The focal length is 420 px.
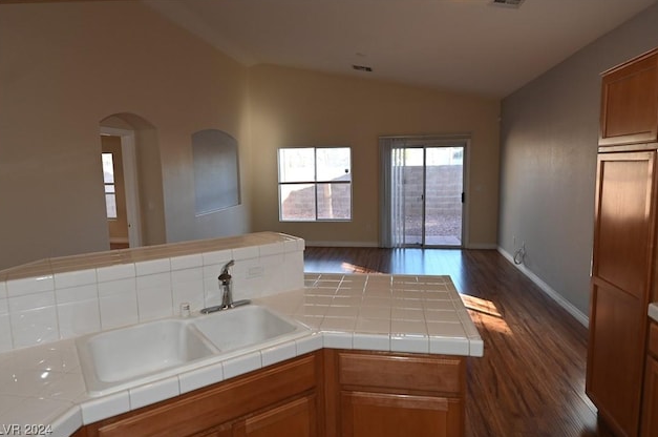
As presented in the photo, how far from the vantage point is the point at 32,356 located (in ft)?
4.65

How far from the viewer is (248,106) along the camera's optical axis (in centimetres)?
814

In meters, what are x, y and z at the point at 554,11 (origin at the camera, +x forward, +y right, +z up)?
(3.30, 1.78, 1.63)

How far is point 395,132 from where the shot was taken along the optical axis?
308 inches

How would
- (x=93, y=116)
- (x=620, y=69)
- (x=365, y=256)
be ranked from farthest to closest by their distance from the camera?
1. (x=365, y=256)
2. (x=93, y=116)
3. (x=620, y=69)

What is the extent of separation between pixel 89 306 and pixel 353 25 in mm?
4052

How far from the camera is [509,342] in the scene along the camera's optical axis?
3.59m

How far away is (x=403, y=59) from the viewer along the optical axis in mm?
5746

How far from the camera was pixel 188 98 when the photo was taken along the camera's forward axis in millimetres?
5820

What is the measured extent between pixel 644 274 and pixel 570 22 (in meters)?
2.53

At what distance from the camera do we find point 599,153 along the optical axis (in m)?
2.37

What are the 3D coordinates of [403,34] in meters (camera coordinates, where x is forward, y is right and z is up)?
(4.58, 0.82, 2.01)

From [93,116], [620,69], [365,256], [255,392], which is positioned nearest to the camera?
[255,392]

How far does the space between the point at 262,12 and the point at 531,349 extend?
14.4 feet

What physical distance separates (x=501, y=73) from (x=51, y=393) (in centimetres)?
587

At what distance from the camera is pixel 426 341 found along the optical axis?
1541mm

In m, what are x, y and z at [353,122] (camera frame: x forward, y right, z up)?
(7.96, 0.46, 1.82)

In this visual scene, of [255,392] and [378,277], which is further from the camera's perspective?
[378,277]

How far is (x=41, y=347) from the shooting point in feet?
4.89

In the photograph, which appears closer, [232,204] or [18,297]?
[18,297]

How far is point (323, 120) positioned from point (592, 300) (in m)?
6.27

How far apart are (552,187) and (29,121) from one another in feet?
17.4

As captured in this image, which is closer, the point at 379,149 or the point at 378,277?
the point at 378,277
